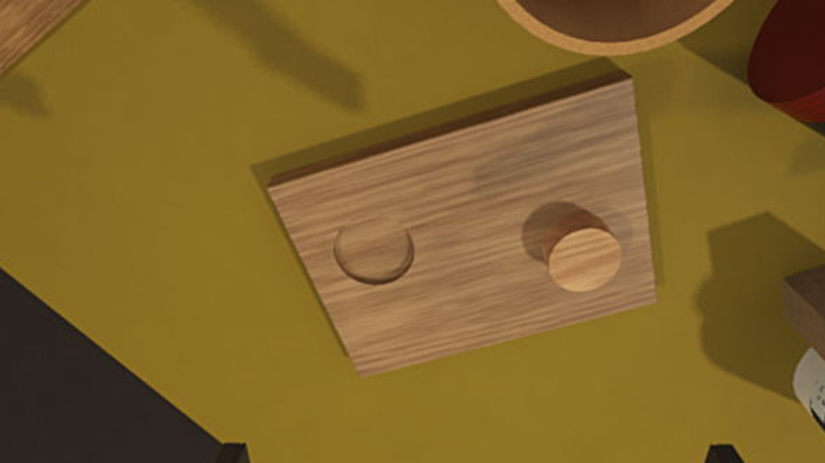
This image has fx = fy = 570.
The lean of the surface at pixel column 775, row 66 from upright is 0 deg.
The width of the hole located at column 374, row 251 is 3 cm.
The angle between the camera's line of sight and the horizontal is 63 deg.
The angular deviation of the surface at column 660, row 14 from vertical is 5 deg.
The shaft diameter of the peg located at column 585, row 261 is 3 cm.
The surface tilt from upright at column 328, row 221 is 90 deg.
